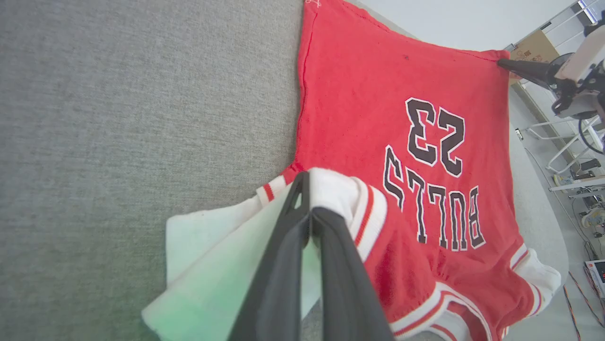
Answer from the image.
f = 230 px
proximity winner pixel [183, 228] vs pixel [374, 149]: pixel [183, 228]
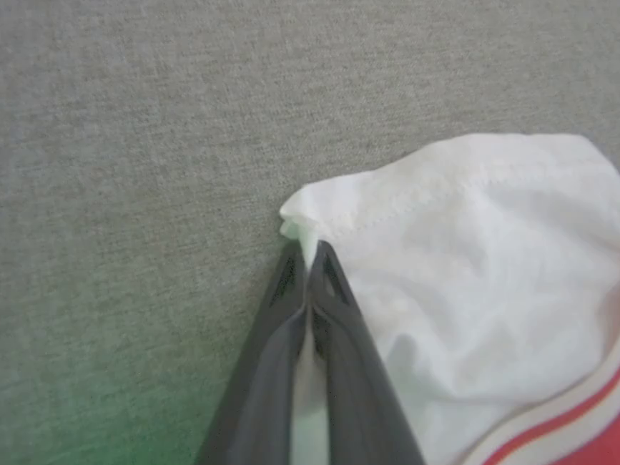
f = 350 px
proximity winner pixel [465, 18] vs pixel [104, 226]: pixel [104, 226]
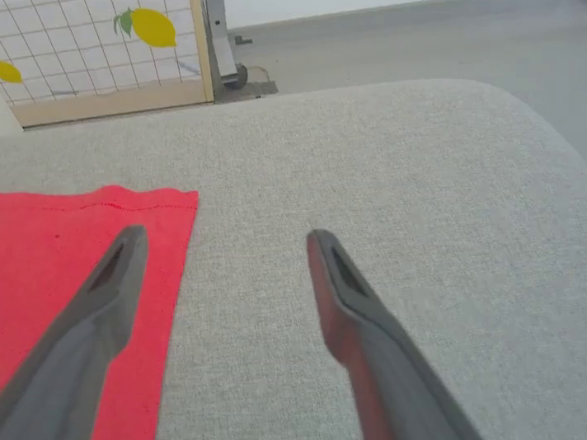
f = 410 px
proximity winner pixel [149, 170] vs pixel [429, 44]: pixel [149, 170]
